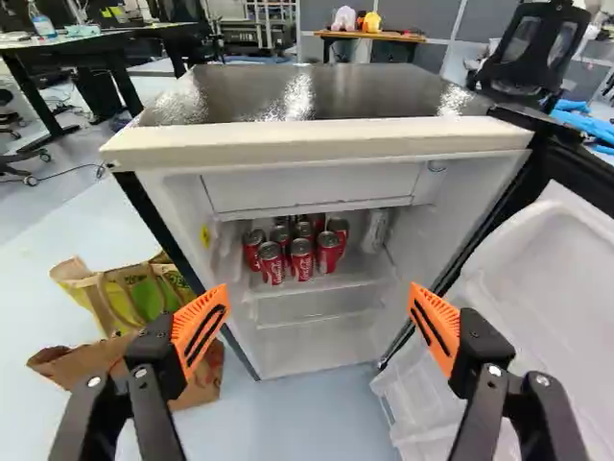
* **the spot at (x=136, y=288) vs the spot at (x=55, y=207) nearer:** spot at (x=136, y=288)
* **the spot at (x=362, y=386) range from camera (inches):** 29.8
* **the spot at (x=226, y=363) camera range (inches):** 31.4
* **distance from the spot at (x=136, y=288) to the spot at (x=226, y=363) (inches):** 15.8
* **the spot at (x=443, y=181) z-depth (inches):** 15.2
